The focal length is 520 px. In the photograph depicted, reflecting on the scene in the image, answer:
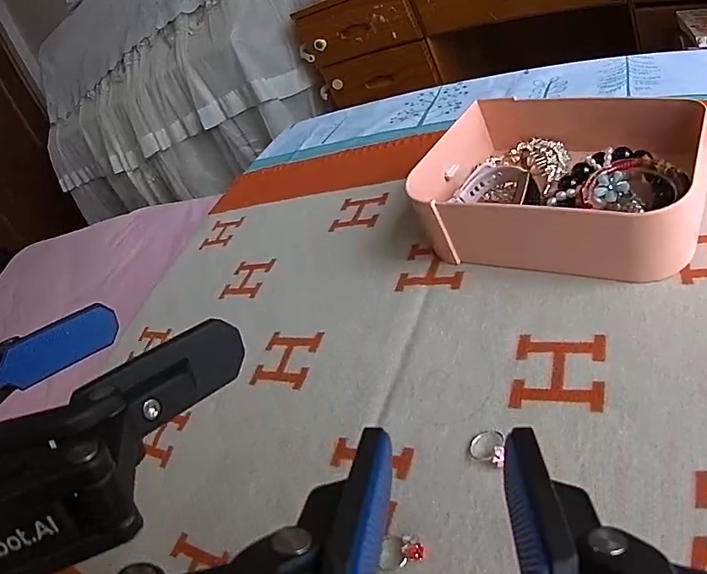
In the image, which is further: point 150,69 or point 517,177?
point 150,69

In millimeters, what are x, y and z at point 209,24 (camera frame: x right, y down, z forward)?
(-450, -759, 1337)

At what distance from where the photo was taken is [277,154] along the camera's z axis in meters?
0.626

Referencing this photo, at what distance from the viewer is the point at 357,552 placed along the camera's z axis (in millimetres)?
77

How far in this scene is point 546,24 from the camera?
1.175 meters

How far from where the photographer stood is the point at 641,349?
212 millimetres

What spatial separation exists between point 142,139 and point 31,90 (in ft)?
6.637

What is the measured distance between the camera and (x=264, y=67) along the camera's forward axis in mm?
1357

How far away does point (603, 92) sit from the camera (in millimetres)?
401

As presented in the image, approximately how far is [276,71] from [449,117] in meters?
1.051

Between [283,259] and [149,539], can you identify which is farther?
[283,259]

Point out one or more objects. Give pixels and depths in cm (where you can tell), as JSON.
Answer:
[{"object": "silver ring", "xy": [487, 446]}, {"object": "red-stone ring", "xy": [400, 552]}, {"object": "box", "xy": [563, 234], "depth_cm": 24.8}]

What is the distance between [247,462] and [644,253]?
242 millimetres

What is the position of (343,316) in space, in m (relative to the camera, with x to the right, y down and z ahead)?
(-0.007, 0.019, 0.333)

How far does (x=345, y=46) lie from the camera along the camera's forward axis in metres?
1.255

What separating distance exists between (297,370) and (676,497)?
224mm

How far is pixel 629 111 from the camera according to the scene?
0.293 m

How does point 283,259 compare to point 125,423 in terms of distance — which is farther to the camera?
point 283,259
